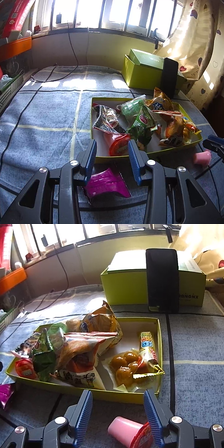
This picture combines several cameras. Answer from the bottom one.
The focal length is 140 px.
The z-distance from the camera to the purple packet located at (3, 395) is 18 cm.
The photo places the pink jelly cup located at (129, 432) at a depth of 11 cm.
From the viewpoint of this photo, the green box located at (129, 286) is 35 cm away.
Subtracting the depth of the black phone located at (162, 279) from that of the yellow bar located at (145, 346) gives -10 cm.
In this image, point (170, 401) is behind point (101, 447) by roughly 3 cm.
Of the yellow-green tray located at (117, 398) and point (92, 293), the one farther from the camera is point (92, 293).
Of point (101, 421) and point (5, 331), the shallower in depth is point (101, 421).
